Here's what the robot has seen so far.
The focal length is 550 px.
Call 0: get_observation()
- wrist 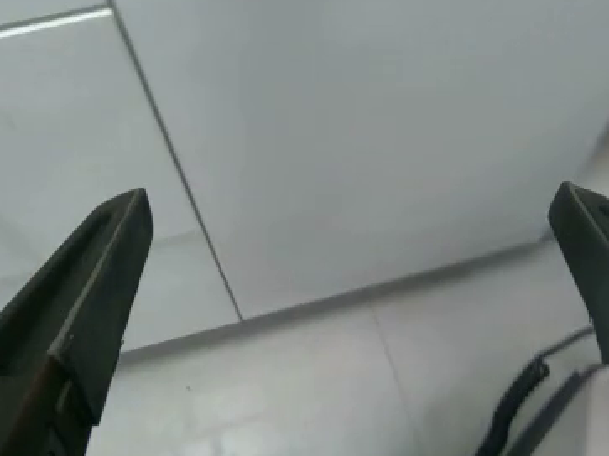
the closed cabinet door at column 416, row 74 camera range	40 centimeters.
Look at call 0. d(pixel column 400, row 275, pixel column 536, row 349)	22 centimeters.
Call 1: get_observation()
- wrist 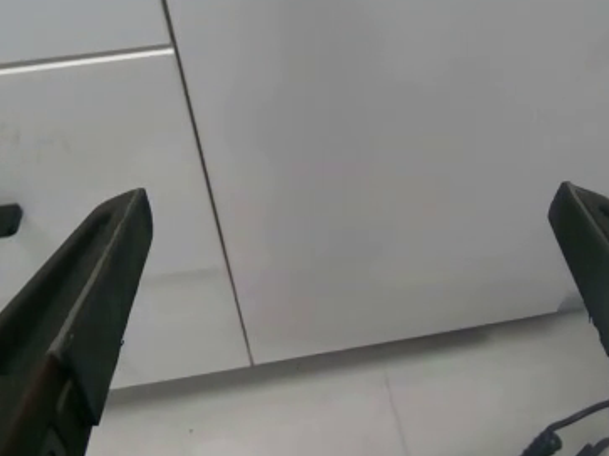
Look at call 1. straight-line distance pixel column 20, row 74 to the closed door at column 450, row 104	28 centimeters.
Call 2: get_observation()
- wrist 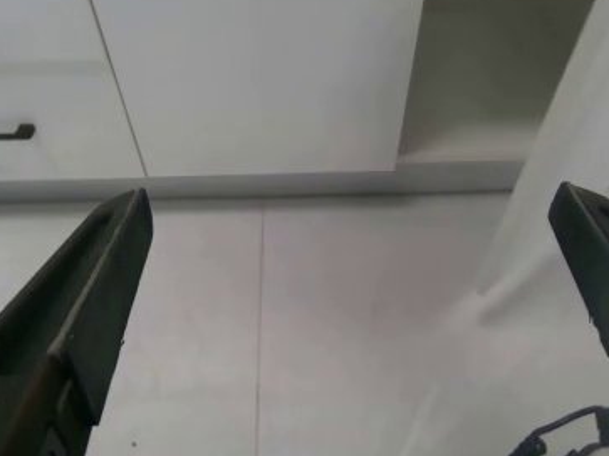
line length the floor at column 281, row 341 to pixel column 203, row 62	40 centimeters.
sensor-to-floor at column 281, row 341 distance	80 centimeters.
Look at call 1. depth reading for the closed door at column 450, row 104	40 centimeters.
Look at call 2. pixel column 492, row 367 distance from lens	78 centimeters.
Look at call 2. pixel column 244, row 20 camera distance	67 centimeters.
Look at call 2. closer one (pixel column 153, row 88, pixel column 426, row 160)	Pixel column 153, row 88.
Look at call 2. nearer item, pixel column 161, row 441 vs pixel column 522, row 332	Pixel column 161, row 441.
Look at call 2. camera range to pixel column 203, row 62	71 centimeters.
